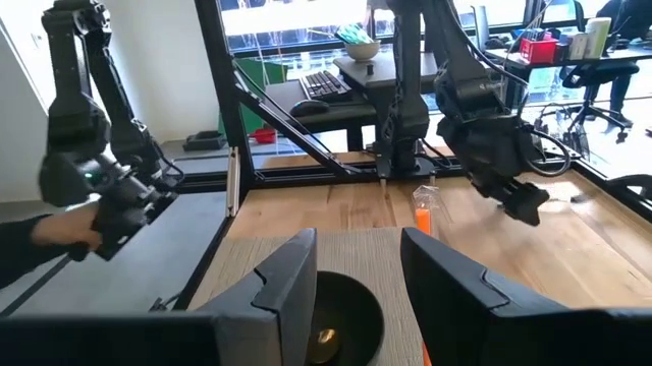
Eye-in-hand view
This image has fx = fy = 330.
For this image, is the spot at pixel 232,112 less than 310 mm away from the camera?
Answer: no
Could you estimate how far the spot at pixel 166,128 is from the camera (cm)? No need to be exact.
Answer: approx. 365 cm
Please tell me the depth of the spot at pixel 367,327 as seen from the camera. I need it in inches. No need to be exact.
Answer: approx. 14 in
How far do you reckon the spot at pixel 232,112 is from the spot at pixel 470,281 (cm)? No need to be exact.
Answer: approx. 68 cm
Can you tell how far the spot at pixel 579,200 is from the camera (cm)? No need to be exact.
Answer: approx. 62 cm
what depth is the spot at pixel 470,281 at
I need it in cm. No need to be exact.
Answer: approx. 7 cm
